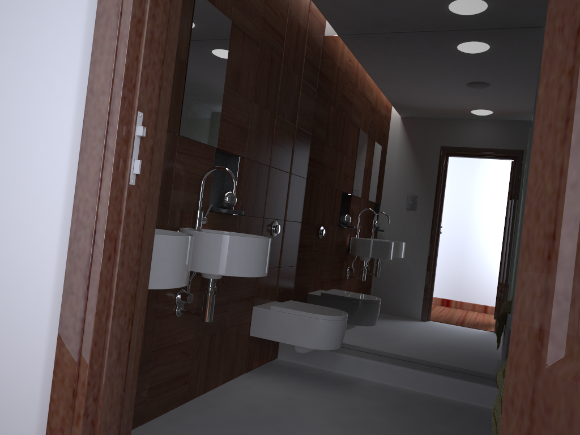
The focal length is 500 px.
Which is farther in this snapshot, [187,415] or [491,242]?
[491,242]

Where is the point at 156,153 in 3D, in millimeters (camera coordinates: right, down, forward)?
(-276, -132, 1039)

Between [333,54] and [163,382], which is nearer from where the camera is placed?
[163,382]

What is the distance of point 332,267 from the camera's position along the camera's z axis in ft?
11.6

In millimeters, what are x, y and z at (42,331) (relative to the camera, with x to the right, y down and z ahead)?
(-499, 230, 1014)

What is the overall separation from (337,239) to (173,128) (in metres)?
1.68

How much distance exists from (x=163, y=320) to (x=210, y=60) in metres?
1.22

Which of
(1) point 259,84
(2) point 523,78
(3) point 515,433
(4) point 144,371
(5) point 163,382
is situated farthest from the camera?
(2) point 523,78

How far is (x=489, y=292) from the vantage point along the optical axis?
3.12 m

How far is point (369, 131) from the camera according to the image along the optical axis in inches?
137

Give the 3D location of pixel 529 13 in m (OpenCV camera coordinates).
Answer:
(1.40, -1.19, 2.94)

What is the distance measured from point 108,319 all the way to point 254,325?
7.10ft

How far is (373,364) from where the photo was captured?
3219 millimetres

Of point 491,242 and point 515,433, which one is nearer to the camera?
point 515,433

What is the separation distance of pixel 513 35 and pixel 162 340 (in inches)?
108

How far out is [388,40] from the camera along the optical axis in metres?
3.45

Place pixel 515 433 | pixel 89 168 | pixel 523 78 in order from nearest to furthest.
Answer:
pixel 515 433
pixel 89 168
pixel 523 78

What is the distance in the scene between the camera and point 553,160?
582mm

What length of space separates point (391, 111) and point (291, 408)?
6.60 feet

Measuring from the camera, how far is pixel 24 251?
41.2 inches

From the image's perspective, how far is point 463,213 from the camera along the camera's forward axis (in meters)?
3.21

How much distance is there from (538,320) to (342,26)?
3217 millimetres

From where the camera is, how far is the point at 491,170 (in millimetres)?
3154
